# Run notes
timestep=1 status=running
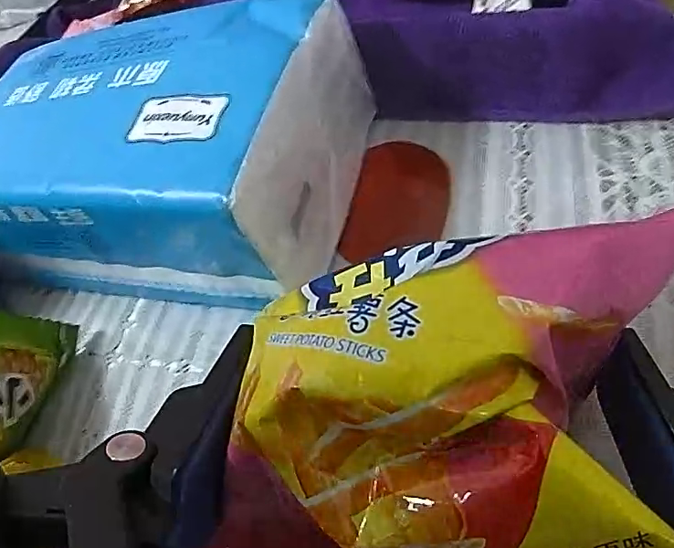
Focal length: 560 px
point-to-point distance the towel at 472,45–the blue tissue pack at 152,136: 10.2cm
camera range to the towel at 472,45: 16.3cm
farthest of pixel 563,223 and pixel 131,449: pixel 563,223
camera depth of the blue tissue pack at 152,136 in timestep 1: 13.1cm
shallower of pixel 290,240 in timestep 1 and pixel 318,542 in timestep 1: pixel 318,542 in timestep 1
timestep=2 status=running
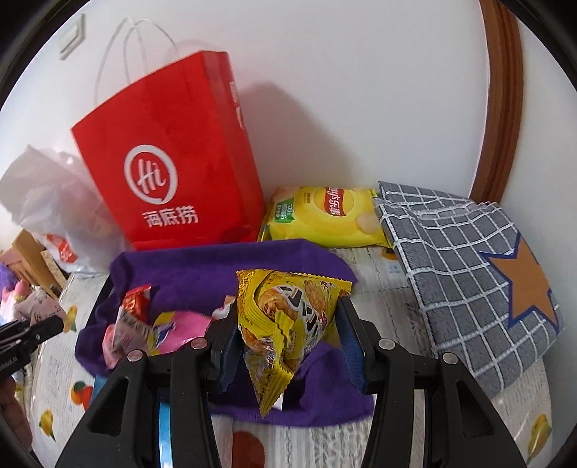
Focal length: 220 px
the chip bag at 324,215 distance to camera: 30.2cm
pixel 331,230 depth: 29.2cm
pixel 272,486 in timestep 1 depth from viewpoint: 8.4cm
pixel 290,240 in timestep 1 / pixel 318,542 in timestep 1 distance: 7.8cm
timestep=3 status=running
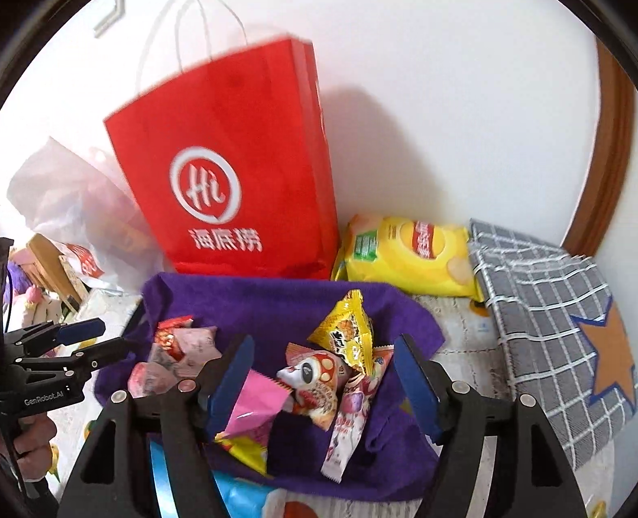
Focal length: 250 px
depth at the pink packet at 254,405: 12.8cm
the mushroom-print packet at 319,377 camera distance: 17.0cm
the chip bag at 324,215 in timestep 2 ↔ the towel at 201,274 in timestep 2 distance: 19.2cm
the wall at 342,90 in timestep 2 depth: 26.5cm
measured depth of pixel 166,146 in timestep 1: 12.8cm
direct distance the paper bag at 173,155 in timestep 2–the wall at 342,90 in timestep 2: 25.0cm
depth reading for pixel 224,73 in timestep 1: 13.7cm
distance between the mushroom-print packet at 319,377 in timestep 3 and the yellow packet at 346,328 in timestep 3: 4.7cm
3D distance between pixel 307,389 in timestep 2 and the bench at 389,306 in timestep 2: 13.6cm
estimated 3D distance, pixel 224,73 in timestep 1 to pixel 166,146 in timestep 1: 2.5cm
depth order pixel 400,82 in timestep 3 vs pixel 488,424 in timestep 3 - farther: pixel 400,82 in timestep 3
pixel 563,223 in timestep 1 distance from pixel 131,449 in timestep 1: 12.6cm
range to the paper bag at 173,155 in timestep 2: 20.3cm
